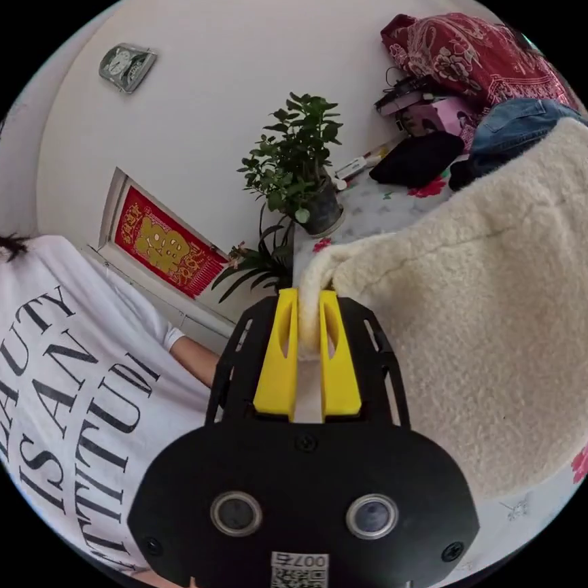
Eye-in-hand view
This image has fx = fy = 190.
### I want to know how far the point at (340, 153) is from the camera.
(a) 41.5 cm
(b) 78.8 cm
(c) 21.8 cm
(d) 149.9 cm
b

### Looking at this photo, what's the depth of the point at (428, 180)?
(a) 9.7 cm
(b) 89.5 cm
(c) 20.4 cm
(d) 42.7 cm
d

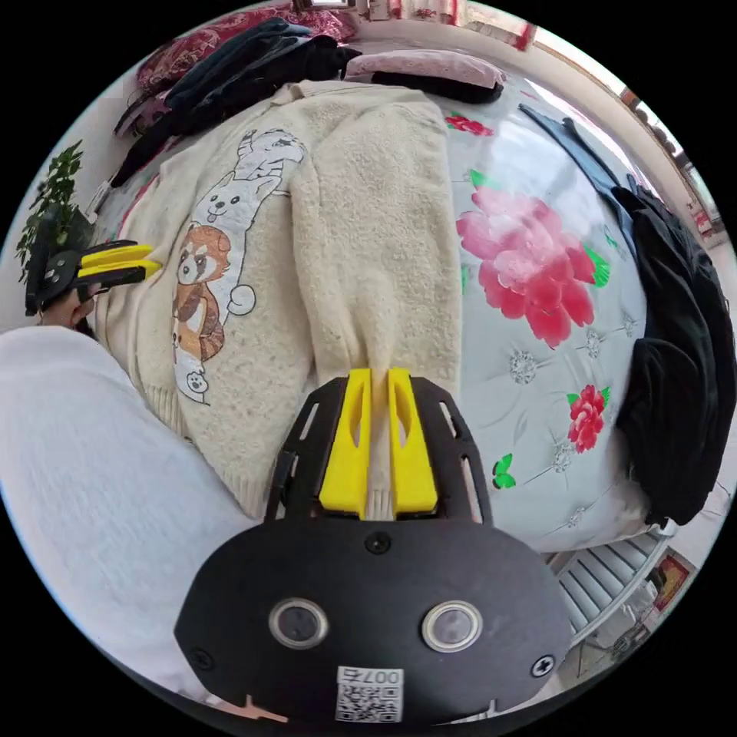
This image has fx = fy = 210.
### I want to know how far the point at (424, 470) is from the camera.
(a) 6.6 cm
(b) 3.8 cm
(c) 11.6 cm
a

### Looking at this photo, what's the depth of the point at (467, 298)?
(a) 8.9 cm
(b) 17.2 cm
b

